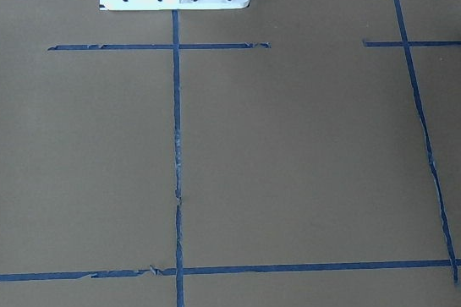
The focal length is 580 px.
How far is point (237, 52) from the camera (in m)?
0.999
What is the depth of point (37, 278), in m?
0.819
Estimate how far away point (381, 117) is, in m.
0.960
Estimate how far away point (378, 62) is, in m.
1.006
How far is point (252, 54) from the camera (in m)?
0.996
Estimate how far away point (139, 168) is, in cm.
89.5
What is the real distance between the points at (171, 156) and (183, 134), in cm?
3.9
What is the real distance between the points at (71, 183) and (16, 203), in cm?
8.5
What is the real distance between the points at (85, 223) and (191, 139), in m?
0.209
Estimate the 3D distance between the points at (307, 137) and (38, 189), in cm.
42.5
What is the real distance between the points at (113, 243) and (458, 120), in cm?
59.2
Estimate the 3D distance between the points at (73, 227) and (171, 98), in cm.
26.6
